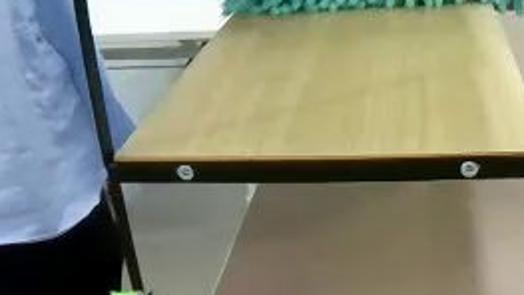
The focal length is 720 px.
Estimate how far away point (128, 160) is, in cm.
32.6
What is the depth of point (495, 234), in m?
0.524
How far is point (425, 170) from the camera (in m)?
0.307
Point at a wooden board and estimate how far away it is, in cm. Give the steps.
Location: (365, 84)
Endpoints: (172, 89), (523, 80)
Apparent span = √((523 - 172)² + (89 - 80)²) = 351 px
True span ≈ 19.3 cm
Distance from the camera = focal length × true span / apparent span = 720 × 19.3 / 351 = 39.6 cm
